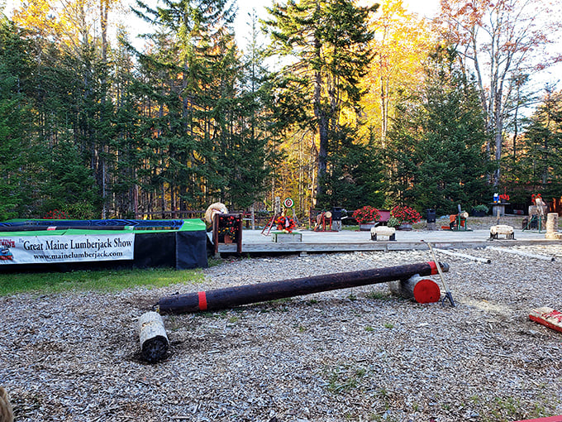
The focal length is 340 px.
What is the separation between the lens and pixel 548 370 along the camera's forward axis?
264 centimetres

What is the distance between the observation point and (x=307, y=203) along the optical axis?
2558 cm

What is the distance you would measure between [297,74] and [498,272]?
1360 centimetres

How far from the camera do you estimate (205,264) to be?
21.8 ft

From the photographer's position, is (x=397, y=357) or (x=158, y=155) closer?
(x=397, y=357)

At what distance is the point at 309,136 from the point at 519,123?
51.2 ft

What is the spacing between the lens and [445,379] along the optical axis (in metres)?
2.49

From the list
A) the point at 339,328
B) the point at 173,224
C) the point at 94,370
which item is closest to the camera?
the point at 94,370

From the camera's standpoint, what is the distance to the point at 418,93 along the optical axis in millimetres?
19750

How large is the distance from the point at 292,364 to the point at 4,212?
1038 centimetres

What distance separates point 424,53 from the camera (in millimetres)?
20719

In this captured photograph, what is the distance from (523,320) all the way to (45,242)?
6.99 m

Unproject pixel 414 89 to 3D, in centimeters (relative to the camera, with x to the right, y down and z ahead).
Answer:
(872, -791, 2220)

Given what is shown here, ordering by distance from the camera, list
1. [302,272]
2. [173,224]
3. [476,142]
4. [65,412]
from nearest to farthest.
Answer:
1. [65,412]
2. [302,272]
3. [173,224]
4. [476,142]

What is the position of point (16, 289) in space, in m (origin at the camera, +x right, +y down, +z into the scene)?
(-3.82, 1.13, 4.92)

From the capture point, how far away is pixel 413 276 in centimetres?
448

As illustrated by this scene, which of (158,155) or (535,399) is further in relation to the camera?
(158,155)

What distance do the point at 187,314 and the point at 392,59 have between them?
21.7 metres

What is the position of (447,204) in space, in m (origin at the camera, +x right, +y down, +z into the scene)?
(8.18, -0.30, 16.70)

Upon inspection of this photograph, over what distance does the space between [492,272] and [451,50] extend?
54.7 feet

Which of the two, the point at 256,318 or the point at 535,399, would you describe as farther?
the point at 256,318

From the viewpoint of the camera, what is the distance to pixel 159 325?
3.03 metres

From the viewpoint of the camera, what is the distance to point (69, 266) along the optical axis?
20.0 ft
